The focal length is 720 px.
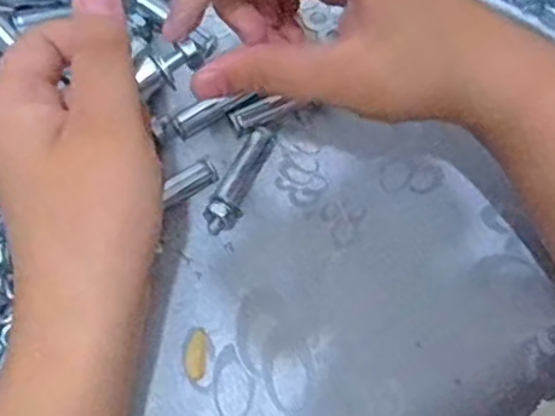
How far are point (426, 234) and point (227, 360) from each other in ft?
0.349

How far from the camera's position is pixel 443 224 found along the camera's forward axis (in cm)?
32.9

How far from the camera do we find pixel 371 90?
25.1 cm

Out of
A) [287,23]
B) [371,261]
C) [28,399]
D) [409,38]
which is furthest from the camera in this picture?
[371,261]

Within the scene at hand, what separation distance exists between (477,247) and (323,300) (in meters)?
0.074

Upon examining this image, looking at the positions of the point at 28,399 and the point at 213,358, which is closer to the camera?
the point at 28,399

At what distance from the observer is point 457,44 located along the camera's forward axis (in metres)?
0.249

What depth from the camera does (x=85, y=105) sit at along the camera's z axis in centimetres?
23.1

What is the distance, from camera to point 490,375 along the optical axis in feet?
1.005

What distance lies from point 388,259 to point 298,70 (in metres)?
0.108

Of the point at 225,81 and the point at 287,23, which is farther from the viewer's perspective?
the point at 287,23

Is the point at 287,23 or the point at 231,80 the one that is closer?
the point at 231,80

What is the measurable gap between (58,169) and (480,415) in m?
0.200

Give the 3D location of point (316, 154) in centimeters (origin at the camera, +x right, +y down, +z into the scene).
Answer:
(1.8, -2.5, 34.0)

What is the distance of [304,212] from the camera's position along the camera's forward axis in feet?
1.078

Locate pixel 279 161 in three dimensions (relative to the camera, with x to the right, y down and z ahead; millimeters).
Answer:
(1, -22, 338)

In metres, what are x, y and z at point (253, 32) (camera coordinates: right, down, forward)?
(-0.009, -0.065, 0.264)

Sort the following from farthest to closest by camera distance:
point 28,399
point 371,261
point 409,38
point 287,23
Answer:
1. point 371,261
2. point 287,23
3. point 409,38
4. point 28,399

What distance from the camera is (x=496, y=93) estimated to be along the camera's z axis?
25.6 centimetres

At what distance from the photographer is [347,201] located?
1.091 ft

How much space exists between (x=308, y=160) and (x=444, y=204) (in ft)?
0.216

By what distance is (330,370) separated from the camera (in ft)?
0.987

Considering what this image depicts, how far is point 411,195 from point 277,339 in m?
0.093
